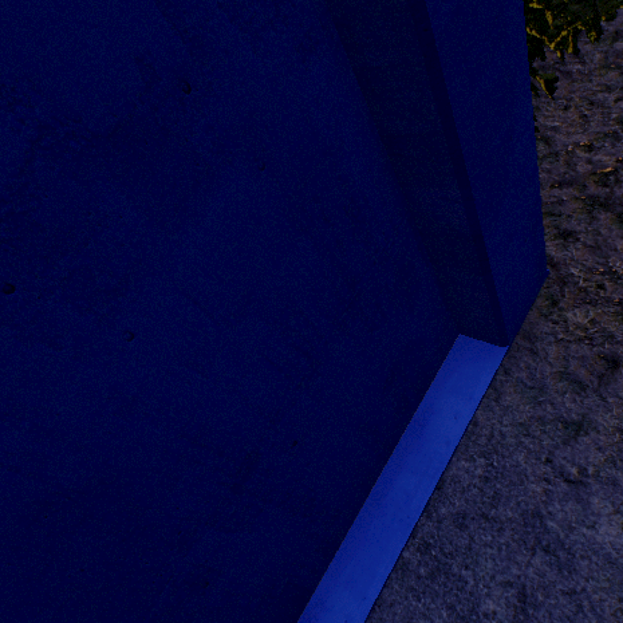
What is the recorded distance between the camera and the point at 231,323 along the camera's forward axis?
89.9 inches

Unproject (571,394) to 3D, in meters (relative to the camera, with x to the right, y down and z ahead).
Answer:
(2.28, 0.74, 3.73)

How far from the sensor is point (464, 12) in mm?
2189

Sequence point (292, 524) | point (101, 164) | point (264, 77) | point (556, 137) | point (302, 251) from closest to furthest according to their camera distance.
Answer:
point (101, 164) < point (264, 77) < point (302, 251) < point (292, 524) < point (556, 137)

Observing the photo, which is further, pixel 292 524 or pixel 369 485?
pixel 369 485

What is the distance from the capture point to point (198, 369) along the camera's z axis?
2.21 m

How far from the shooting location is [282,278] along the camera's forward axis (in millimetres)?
2463

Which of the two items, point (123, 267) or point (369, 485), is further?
point (369, 485)

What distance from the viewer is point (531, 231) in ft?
12.3

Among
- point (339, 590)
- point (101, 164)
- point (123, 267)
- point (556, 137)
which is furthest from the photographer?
point (556, 137)

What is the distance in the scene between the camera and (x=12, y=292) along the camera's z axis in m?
1.54

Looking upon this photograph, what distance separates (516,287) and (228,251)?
2.83 metres

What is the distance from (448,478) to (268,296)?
258cm

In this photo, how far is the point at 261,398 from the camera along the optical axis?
2603 millimetres

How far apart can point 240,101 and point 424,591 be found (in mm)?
3758

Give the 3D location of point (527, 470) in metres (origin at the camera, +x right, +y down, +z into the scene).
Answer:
(1.82, 1.35, 3.56)

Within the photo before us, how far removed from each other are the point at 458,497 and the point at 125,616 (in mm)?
2702

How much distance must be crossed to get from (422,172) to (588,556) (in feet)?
9.90

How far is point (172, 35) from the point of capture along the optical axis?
1.71 m

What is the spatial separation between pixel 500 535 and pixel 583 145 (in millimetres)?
4515

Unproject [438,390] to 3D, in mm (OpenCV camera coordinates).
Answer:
(1276, 802, 4264)

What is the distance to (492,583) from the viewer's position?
10.6 feet
